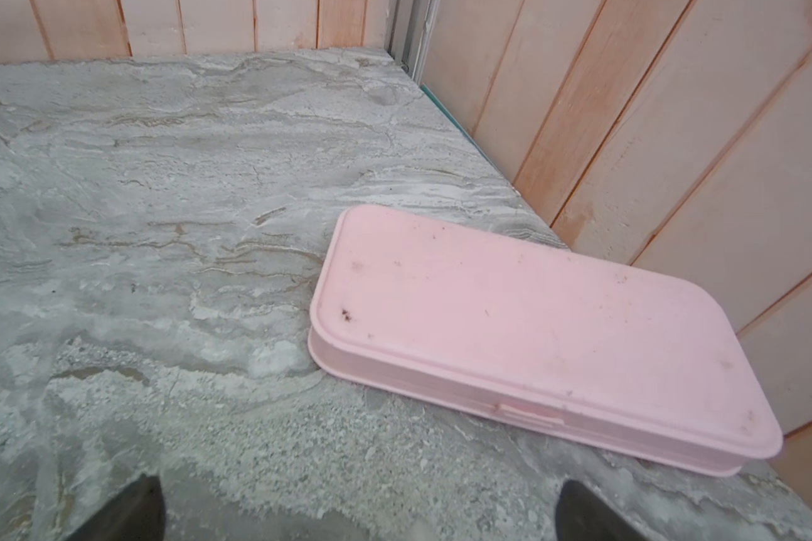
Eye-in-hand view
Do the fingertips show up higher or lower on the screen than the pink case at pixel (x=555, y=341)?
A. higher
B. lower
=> B
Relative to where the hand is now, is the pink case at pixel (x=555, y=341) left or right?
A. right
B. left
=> A
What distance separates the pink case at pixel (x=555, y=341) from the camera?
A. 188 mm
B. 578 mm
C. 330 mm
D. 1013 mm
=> A
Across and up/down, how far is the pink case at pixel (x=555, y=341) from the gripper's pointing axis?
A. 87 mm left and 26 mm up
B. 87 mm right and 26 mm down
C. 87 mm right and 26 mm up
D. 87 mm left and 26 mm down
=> B
